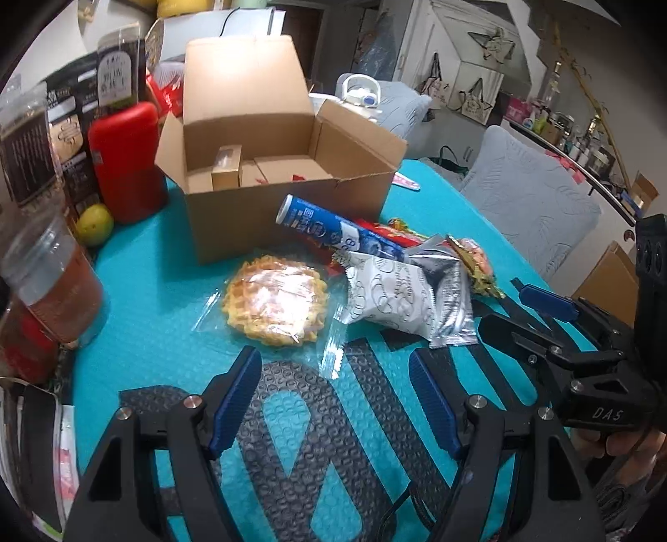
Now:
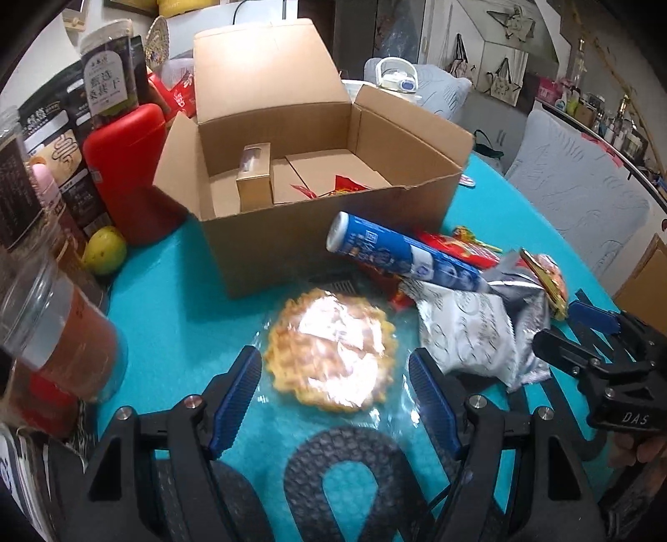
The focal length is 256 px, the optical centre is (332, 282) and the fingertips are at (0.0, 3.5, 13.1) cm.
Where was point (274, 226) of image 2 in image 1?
[239, 205]
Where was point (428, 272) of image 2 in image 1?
[355, 243]
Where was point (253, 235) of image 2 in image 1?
[222, 209]
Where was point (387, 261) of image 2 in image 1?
[321, 233]
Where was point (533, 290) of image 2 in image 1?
[449, 261]
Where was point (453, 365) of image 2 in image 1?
[370, 309]
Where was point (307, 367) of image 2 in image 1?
[254, 307]
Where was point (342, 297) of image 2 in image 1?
[286, 261]
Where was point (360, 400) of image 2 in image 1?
[293, 332]
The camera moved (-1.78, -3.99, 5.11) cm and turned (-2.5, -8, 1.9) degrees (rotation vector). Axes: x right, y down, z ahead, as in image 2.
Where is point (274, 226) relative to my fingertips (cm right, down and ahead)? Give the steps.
In image 1: (239, 205)
Lens distortion: too large to triangulate
Estimated depth ≈ 16.1 cm
Right of the camera ≈ -3.8 cm
Down from the camera ≈ -3.6 cm
From the fingertips = (right, down, depth) - fingertips = (-3.8, -3.6, 16.1) - (0.0, 3.5, 13.1) = (-3.8, -7.1, 3.0) cm
Would closing now pinch that exact spot? no
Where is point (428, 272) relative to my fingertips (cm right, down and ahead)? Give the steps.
In image 1: (355, 243)
Lens distortion: small
Without the rotation = (355, 243) rotated by (2.5, 8, -1.9) degrees = (391, 229)
Disparity in y = 229 - 272 = -43 px
Pixels from centre = 229 - 282 = -53 px
Depth = (focal length · move down - pixels from centre · move ahead) / disparity = (256 · (-3.99) - (-53) · 5.11) / (-43) = (-1021.44 - (-270.83)) / (-43) = -750.61 / (-43) = 17.5 cm
Right of the camera ≈ 6.9 cm
Down from the camera ≈ -0.7 cm
From the fingertips = (right, down, depth) - fingertips = (6.9, -0.7, 17.5) - (0.0, 3.5, 13.1) = (6.9, -4.2, 4.4) cm
Would closing now pinch that exact spot? no
